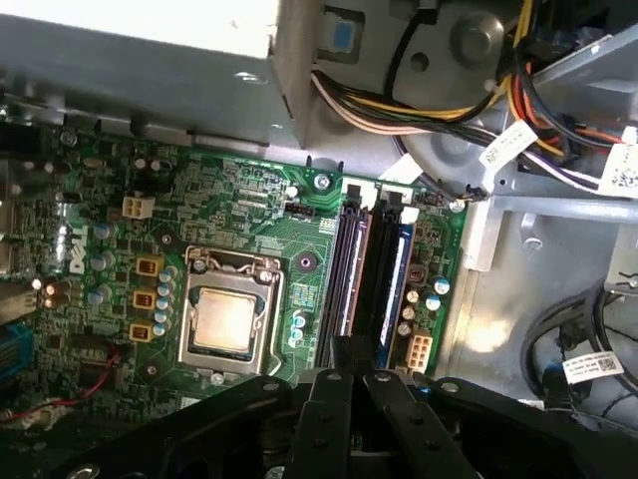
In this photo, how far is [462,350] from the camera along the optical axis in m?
0.24

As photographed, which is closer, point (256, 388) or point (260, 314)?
point (256, 388)

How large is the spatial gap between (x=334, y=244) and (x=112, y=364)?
0.14 m

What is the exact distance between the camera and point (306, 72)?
0.15 m

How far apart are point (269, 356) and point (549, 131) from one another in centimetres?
18.3

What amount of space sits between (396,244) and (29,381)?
8.56 inches

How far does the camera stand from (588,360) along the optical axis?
7.78 inches

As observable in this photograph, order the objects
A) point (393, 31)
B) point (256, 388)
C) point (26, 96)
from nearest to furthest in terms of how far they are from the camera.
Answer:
1. point (256, 388)
2. point (26, 96)
3. point (393, 31)

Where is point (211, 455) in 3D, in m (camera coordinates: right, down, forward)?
(-0.025, 0.049, 0.091)

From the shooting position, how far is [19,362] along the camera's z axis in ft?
0.69

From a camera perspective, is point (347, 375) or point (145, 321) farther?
point (145, 321)

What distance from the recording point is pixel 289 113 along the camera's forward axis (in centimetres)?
11.1

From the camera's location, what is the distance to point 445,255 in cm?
21.2

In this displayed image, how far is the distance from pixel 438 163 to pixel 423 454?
0.17m

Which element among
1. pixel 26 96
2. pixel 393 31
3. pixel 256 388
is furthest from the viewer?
pixel 393 31

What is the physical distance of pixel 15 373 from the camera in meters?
0.22

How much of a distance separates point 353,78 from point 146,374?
19.8 cm

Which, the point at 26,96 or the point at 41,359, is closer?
the point at 26,96

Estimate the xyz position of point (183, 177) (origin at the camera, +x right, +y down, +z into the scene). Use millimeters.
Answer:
(-71, -35, 205)

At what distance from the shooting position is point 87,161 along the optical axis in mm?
201

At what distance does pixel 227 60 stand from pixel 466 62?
7.16 inches

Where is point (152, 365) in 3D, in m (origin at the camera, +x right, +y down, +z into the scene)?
(-0.094, 0.068, 0.219)

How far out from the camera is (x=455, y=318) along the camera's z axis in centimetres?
23.0
